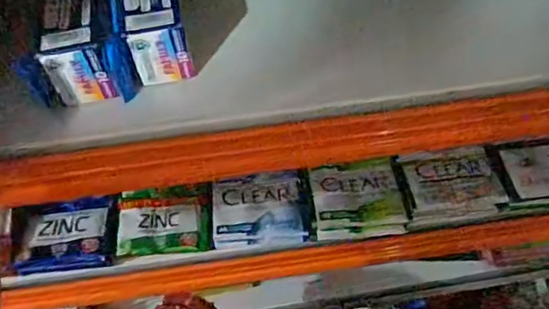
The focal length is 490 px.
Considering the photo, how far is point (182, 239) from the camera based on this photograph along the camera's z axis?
0.471 m

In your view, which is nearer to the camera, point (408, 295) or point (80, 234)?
point (80, 234)

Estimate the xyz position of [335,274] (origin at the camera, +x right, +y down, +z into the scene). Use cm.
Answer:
(7.7, 15.3, 62.5)

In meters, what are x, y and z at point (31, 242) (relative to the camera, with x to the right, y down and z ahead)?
(-0.235, 0.085, 0.470)

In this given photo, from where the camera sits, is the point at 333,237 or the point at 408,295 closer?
the point at 333,237

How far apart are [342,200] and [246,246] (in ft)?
0.333

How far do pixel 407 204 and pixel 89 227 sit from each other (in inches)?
12.22

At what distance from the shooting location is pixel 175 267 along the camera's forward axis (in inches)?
18.64

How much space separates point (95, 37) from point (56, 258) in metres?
0.251

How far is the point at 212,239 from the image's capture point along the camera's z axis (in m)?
0.470

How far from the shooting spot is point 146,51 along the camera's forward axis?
0.313m

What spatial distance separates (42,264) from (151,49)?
260 mm

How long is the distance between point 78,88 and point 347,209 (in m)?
0.268

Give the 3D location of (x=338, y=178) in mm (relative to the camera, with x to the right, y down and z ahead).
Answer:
(65, 25, 499)

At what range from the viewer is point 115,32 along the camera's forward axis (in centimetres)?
30.2

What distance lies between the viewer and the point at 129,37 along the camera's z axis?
0.303 meters

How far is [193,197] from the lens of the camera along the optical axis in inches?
19.54

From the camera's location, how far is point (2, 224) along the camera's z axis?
0.470 meters

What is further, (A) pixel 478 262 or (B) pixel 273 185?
(A) pixel 478 262

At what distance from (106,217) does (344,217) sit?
23.6 cm

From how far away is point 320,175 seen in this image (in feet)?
1.655

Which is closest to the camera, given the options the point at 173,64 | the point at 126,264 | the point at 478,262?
the point at 173,64

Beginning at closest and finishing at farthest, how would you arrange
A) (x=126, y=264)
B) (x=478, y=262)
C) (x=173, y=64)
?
(x=173, y=64)
(x=126, y=264)
(x=478, y=262)
